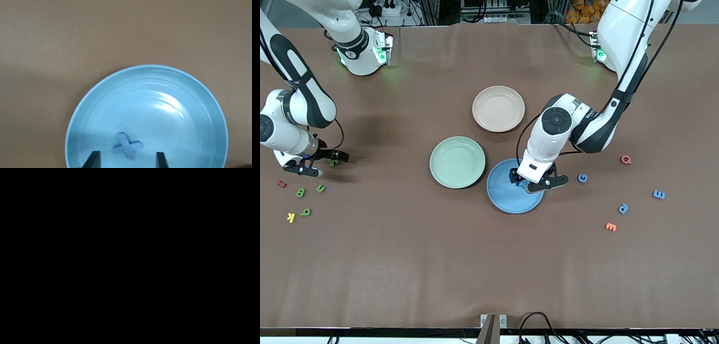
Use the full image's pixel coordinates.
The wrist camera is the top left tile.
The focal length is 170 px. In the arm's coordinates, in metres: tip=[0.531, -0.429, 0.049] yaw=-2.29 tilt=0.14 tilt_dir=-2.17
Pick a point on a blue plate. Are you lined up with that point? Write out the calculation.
Blue plate: pixel (188, 113)
Spot straight below the gripper: (125, 148)
Error right in the picture ≈ 0.084 m
Error up in the picture ≈ 0.042 m
Picture right, in the arm's axes = (cos(yaw), sin(yaw)) = (cos(-2.29), sin(-2.29)) = (-0.659, -0.752)
Picture up, in the arm's axes = (-sin(yaw), cos(yaw)) = (0.752, -0.659)
Move = error right × picture right + error up × picture up = 0.084 × (-0.659, -0.752) + 0.042 × (0.752, -0.659) = (-0.024, -0.091) m
Target = tip + move = (0.531, -0.429) + (-0.024, -0.091) = (0.507, -0.520) m
Length of the move = √((-0.024)² + (-0.091)²) = 0.094 m
Lined up (within 0.02 m)? 0.094 ≥ 0.02, so no
